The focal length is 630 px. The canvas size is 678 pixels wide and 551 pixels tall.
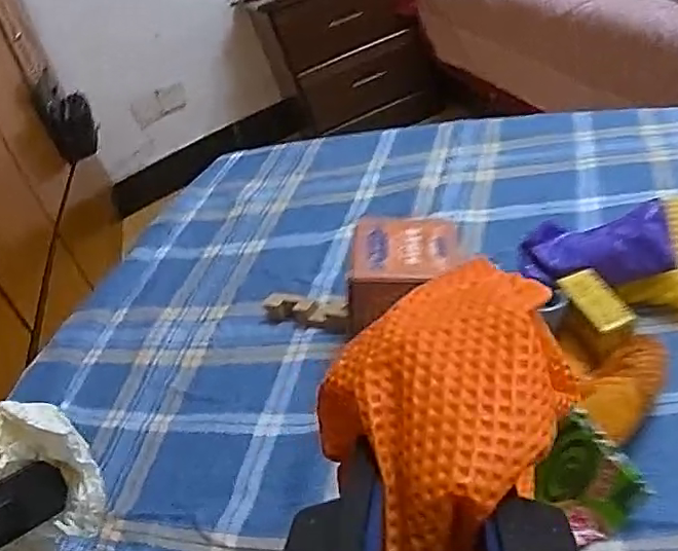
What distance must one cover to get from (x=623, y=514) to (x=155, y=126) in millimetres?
2020

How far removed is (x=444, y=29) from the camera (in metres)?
1.57

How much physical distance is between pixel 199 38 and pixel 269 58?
0.24m

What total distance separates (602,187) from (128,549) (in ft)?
1.07

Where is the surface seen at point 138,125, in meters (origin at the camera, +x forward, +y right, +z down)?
(1.972, -0.670, -0.489)

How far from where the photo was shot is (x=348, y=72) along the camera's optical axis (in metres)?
1.73

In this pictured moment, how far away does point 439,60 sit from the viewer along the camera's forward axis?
171.6 centimetres

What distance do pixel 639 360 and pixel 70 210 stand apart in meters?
1.43

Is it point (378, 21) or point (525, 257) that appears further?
point (378, 21)

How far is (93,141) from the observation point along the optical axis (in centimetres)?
156.7

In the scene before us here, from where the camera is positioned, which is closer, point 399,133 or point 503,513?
point 503,513

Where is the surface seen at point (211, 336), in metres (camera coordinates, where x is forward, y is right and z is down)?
(0.367, -0.076, 0.036)

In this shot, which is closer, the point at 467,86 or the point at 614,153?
the point at 614,153

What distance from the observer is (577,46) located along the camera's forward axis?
3.499ft

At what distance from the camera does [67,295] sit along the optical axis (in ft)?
3.75

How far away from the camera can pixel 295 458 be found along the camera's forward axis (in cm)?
27.3

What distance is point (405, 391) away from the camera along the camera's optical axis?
10.2 centimetres

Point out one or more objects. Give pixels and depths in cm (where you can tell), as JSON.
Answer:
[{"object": "purple wrapper", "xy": [603, 243], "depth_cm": 27.1}, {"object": "orange foam net", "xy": [449, 402]}]
